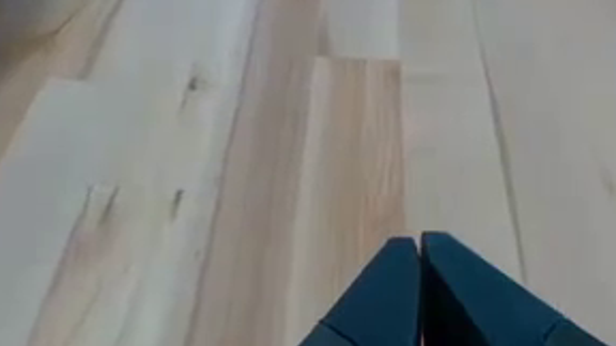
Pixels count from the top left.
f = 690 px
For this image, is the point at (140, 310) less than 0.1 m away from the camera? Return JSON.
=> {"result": false}
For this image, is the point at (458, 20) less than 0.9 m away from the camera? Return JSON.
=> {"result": true}
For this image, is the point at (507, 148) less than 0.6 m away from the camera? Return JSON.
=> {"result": true}
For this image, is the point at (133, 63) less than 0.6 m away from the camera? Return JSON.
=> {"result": true}
